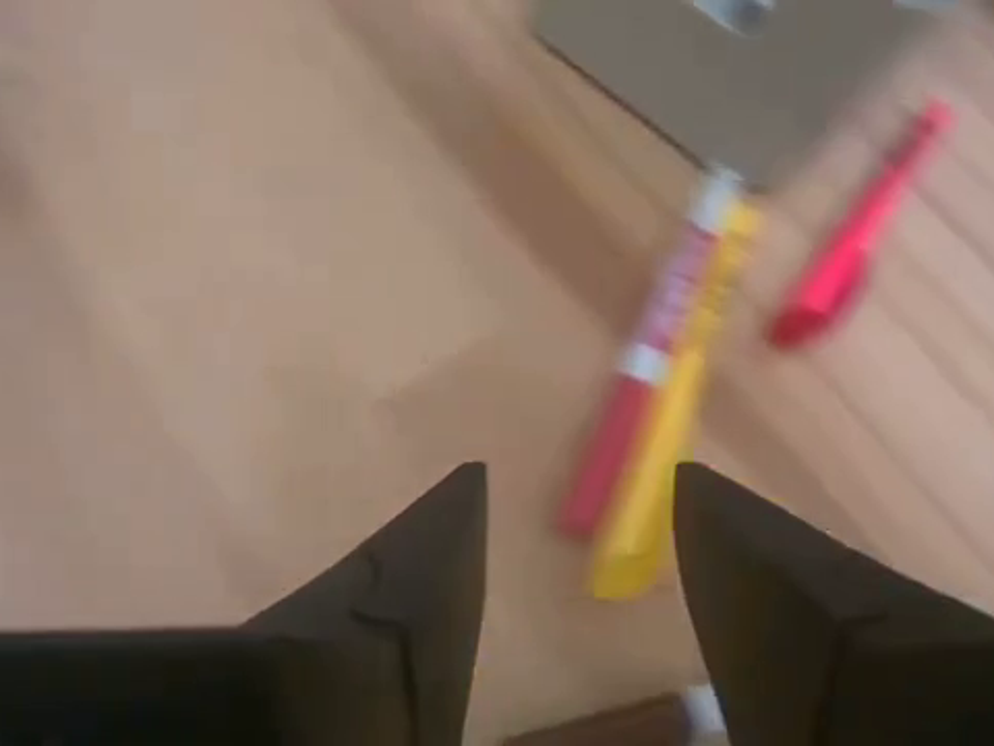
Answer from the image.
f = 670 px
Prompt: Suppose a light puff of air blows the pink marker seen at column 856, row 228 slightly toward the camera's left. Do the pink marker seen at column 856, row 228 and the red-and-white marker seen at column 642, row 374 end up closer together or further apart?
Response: closer together

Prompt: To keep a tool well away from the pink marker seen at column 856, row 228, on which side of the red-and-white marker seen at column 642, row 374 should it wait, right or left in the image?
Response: left

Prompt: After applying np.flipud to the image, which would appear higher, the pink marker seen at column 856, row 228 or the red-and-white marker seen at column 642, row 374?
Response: the red-and-white marker

